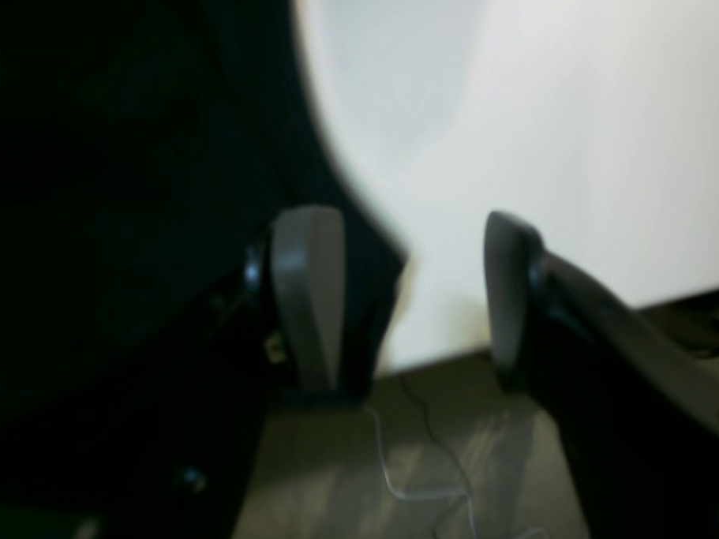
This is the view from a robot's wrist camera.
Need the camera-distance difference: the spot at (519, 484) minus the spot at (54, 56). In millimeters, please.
996 mm.

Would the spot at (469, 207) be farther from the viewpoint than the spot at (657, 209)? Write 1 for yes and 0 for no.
0

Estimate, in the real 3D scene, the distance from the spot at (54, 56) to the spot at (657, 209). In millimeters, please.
285 mm.

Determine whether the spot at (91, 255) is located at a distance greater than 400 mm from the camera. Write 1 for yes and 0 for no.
0

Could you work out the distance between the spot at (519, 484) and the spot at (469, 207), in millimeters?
1205 mm.

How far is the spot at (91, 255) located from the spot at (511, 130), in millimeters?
182 mm.

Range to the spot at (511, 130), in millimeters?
202 mm.

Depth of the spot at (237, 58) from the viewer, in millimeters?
170 mm.

